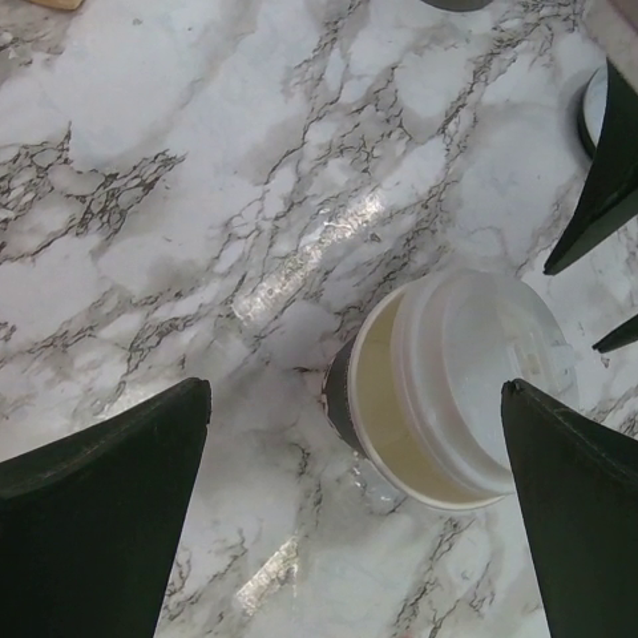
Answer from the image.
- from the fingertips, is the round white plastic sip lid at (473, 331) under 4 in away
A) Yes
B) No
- A
